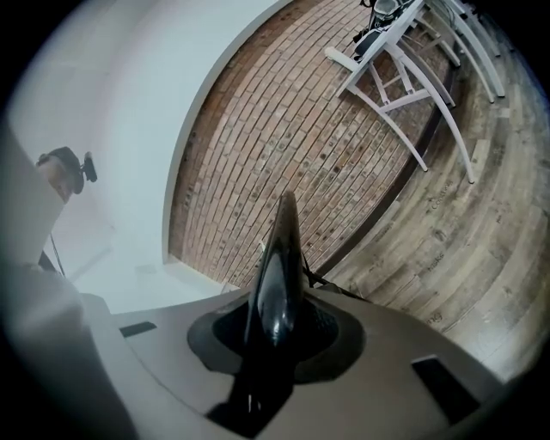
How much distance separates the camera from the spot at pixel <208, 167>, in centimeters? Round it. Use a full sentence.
The spot at pixel <208, 167> has a depth from the camera of 75 cm.
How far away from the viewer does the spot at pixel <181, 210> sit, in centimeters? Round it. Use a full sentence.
The spot at pixel <181, 210> has a depth from the camera of 90 cm.
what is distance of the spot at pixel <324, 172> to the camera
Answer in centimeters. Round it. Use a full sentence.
The spot at pixel <324, 172> appears at a camera distance of 71 cm.
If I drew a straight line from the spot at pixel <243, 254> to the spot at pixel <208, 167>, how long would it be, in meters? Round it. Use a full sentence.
Going straight from the spot at pixel <243, 254> to the spot at pixel <208, 167> covers 0.70 m.
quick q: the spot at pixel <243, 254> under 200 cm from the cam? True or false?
True.
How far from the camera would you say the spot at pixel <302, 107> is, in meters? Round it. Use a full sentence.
The spot at pixel <302, 107> lies at roughly 0.57 m from the camera.
